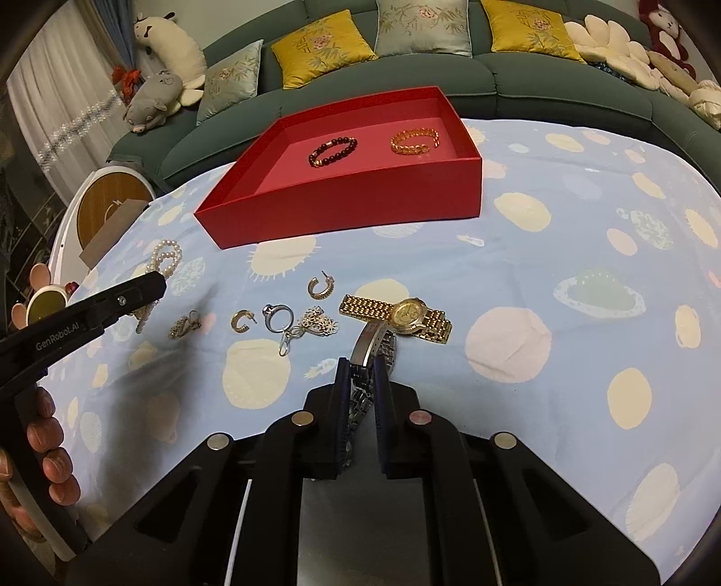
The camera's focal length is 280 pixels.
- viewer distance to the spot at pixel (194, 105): 1063 mm
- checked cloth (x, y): not visible
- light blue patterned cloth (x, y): (563, 271)
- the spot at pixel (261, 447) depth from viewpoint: 62 mm
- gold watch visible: yes
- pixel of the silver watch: (373, 347)
